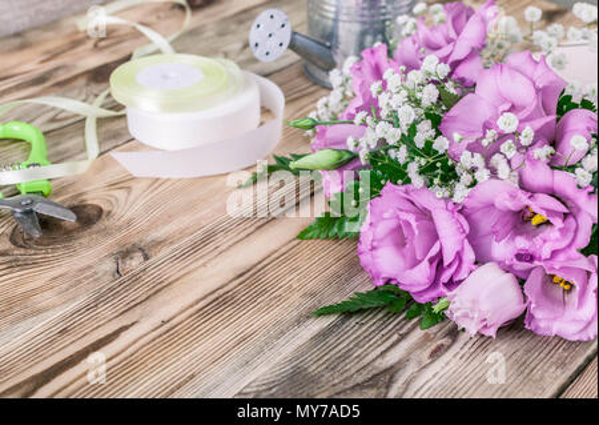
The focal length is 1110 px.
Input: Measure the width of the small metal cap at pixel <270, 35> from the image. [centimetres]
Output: Best guess: 3.7 cm.
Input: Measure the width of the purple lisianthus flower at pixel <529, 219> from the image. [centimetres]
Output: Best guess: 6.7 cm.
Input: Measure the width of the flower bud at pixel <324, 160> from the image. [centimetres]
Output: Best guess: 1.2 cm.
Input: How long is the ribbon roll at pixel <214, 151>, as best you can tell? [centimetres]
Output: Best guess, 10.6 cm.
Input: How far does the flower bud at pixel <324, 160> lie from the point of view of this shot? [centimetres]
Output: Its depth is about 65.2 cm.
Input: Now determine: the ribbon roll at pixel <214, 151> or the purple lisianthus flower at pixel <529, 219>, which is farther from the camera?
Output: The farther one is the ribbon roll.
